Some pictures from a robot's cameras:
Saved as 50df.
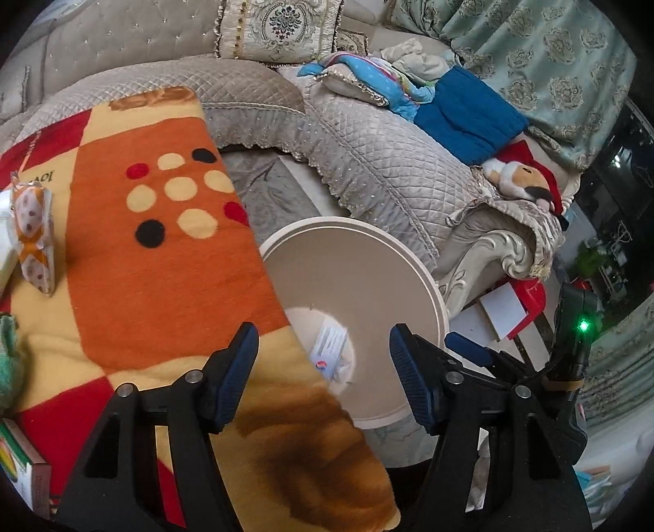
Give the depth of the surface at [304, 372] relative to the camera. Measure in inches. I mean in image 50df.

roughly 6.1 inches

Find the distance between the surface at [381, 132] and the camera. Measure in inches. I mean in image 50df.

roughly 28.7 inches

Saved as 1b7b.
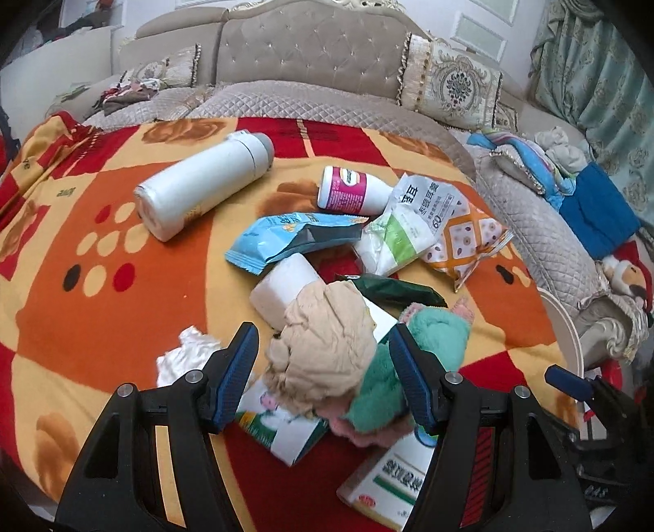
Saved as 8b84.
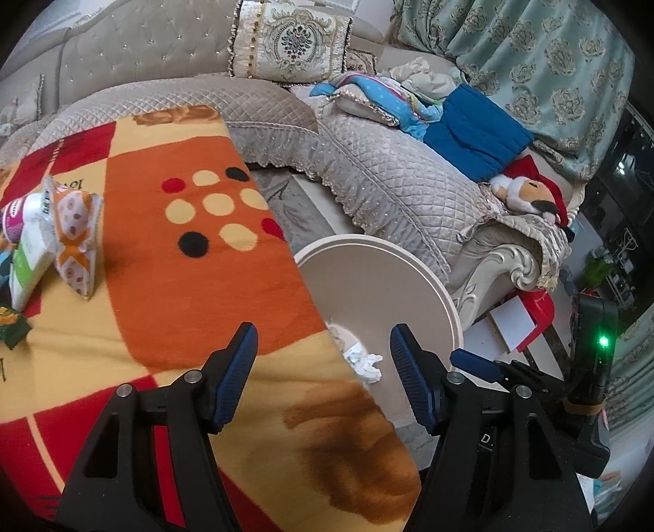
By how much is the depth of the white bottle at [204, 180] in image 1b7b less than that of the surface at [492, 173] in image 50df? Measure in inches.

21.5 inches

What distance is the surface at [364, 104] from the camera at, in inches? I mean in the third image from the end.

roughly 31.9 inches

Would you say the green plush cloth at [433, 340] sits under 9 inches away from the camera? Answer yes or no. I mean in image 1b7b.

yes

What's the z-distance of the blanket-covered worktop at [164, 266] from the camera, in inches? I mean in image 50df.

roughly 6.3 inches

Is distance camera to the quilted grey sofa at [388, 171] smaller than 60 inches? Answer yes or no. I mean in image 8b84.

yes

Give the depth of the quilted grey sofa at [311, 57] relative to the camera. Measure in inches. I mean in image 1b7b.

roughly 42.1 inches

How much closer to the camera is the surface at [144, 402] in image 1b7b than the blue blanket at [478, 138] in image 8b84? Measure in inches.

29.6 inches

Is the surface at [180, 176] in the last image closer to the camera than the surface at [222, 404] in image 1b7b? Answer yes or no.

no

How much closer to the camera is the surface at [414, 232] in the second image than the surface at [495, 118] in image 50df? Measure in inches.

18.9 inches

